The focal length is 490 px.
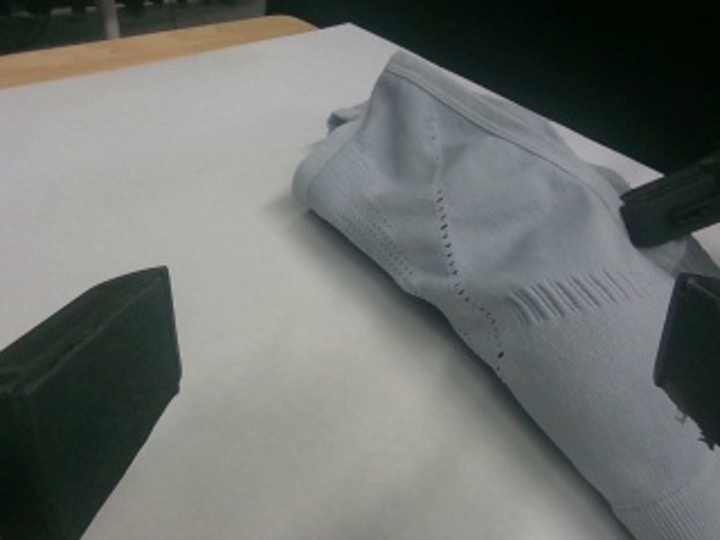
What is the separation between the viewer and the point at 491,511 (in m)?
0.182

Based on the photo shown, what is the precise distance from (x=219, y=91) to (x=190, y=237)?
17.2 centimetres

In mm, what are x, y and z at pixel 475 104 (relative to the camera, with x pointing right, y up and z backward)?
(60, 86, -252)

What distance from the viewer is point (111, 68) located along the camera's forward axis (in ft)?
1.352

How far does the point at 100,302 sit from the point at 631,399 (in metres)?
0.173

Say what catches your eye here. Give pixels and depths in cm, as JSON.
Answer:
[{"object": "garment", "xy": [480, 226], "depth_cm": 22.1}]

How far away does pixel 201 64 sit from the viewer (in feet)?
1.338

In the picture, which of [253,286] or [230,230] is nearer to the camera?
[253,286]

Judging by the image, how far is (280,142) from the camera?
13.44 inches

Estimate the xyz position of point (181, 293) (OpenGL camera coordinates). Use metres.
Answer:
(-0.084, -0.011, -0.231)

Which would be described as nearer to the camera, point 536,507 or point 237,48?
point 536,507

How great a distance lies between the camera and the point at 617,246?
8.01 inches

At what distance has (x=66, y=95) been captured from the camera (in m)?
0.337

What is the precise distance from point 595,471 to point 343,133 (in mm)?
201

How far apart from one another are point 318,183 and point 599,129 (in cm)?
66.0

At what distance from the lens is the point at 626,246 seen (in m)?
0.209

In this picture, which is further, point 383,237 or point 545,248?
point 383,237

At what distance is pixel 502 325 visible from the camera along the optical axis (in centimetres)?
19.7
